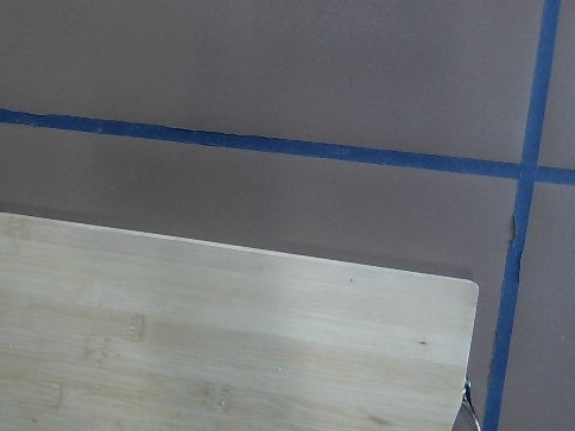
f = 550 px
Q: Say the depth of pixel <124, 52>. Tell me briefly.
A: The z-distance from the camera to pixel <124, 52> is 38.4 cm.
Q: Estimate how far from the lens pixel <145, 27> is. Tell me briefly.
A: The estimated depth of pixel <145, 27> from the camera is 38.3 cm.
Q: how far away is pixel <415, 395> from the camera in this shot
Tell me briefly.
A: In this image, the depth of pixel <415, 395> is roughly 36.5 cm.
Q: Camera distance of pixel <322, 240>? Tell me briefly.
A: Pixel <322, 240> has a depth from the camera of 37.9 cm.
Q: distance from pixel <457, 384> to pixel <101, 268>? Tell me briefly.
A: Straight-line distance, pixel <457, 384> to pixel <101, 268>: 25.1 cm.
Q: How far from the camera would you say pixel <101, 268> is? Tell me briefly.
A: Seen from the camera, pixel <101, 268> lies at a depth of 37.2 cm.
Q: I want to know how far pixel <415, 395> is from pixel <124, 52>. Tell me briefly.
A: The direct distance between pixel <415, 395> and pixel <124, 52> works out to 30.8 cm.
